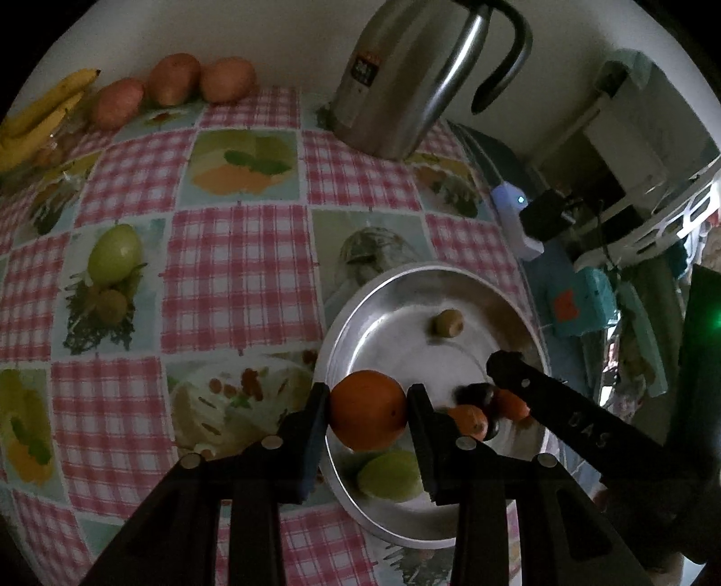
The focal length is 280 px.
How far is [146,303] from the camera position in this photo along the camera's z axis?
0.159 metres

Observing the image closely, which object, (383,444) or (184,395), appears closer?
(383,444)

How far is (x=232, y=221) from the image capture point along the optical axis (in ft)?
0.664

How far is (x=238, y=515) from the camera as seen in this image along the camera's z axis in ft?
0.155

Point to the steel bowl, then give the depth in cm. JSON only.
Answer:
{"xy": [360, 315], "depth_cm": 19.1}

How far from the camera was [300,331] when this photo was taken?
19.8 cm

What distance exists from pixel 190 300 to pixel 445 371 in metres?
0.214

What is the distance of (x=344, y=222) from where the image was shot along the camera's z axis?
0.241 meters

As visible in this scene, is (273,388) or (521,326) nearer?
(273,388)

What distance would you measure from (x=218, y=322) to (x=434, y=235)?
0.220m

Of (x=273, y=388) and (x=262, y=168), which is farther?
(x=262, y=168)

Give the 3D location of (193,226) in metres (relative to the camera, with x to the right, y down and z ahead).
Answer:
(-0.141, -0.074, 0.188)

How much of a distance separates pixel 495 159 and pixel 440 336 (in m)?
0.388

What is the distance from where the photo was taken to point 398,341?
221 mm

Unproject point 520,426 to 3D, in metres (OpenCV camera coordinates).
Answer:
(0.156, 0.110, 0.231)

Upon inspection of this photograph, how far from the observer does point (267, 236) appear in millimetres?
210

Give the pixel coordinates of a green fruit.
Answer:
[114, 252]

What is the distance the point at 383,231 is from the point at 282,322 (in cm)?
12.7

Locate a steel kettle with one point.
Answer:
[405, 72]

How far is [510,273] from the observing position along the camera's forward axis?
305 mm
